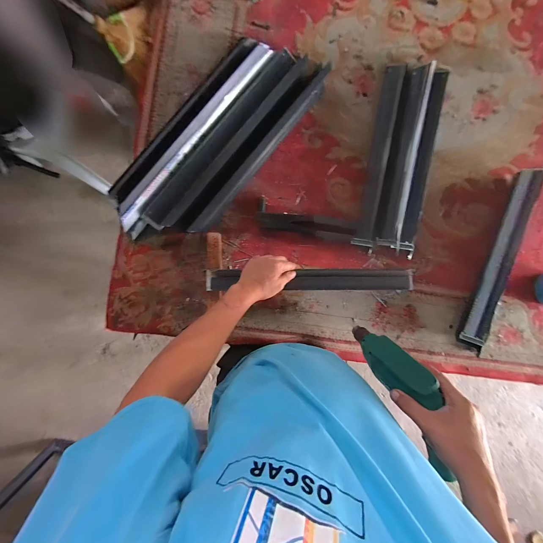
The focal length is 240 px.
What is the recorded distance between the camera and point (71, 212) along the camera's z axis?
1.53 meters

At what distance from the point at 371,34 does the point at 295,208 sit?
51.0 centimetres

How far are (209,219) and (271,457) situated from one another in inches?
20.20

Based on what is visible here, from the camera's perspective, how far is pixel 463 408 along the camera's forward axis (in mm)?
334

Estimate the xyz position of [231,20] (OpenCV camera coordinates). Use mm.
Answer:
(-100, -634, 615)

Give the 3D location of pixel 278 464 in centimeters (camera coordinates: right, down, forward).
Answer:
(0.5, 16.1, 20.4)

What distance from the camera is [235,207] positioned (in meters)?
0.60

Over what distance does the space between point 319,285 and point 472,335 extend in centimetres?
40.0

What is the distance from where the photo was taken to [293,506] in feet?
0.57

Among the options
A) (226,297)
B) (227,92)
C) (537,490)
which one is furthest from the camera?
(537,490)

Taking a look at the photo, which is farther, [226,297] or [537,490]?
[537,490]

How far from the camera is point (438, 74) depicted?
639mm

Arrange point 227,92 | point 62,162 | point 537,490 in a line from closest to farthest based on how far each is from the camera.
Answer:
point 227,92 < point 62,162 < point 537,490

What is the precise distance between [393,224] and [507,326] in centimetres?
43.7

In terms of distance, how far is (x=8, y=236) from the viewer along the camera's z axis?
1.40 m

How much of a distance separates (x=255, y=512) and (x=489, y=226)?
0.79 m

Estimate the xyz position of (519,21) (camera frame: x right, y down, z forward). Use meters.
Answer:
(0.692, -0.698, 0.681)

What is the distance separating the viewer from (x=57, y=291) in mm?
1609

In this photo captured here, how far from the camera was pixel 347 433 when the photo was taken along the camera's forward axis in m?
0.26

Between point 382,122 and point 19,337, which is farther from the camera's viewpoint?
point 19,337

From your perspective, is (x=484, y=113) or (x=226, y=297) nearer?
(x=226, y=297)

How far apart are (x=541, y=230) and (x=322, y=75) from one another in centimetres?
72.8

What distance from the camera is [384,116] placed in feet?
2.01
